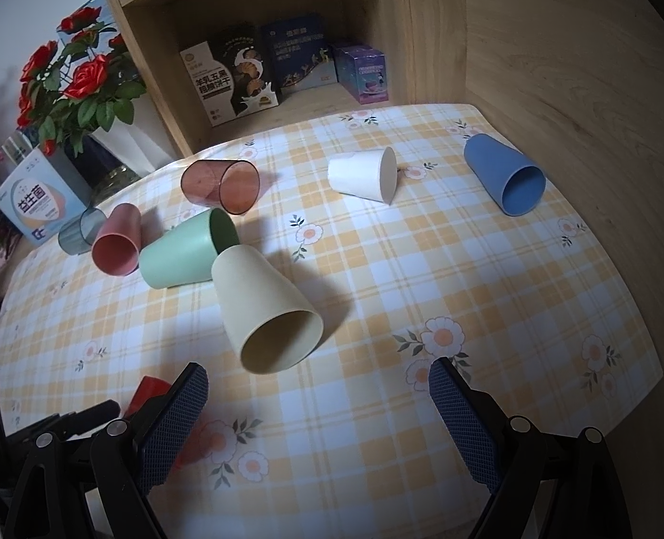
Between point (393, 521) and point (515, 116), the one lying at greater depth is point (515, 116).
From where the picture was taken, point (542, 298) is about 239 millimetres away.
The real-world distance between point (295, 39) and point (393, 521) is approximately 853 millimetres.
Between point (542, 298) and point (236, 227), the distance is 356 millimetres.
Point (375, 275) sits 281 millimetres from the camera.
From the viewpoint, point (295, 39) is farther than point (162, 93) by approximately 193 millimetres.
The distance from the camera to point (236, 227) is 351 millimetres.
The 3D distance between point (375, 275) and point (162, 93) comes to 438 millimetres.
